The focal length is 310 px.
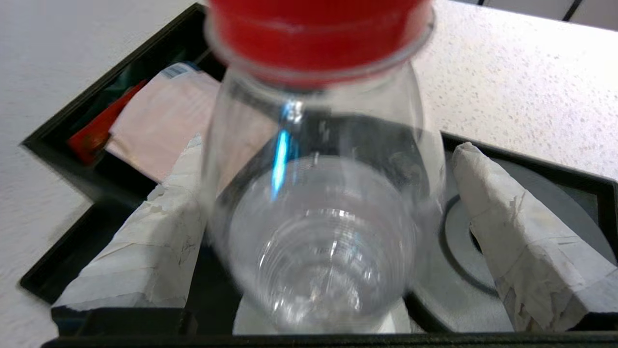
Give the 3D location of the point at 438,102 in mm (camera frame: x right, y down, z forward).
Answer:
(125, -71, 303)

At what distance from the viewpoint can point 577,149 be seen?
261mm

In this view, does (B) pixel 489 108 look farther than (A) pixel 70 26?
No

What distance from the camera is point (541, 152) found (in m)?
0.26

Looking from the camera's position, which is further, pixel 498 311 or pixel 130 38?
pixel 130 38

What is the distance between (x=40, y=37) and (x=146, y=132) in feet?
1.20

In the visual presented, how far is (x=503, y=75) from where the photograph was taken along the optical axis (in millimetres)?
319

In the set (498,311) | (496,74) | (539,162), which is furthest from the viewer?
(496,74)

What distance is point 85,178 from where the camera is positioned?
16.2cm

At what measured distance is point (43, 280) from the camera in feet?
0.68

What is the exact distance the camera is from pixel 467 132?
0.28 metres

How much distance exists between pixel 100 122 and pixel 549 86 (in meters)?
0.39

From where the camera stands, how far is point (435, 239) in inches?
7.68

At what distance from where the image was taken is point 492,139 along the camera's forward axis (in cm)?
27.2

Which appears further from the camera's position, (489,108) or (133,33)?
(133,33)

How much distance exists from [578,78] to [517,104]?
0.270 feet

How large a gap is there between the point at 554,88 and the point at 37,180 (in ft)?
1.58

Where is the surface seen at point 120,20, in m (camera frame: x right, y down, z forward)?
(-0.247, -0.201, 0.399)

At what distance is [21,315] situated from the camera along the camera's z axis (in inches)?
7.72

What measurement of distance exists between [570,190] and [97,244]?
356 mm

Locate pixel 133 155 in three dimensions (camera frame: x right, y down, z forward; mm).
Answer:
(-87, -10, 152)

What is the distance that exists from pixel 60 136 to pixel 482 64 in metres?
0.38

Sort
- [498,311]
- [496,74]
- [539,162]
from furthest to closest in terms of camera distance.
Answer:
[496,74], [539,162], [498,311]
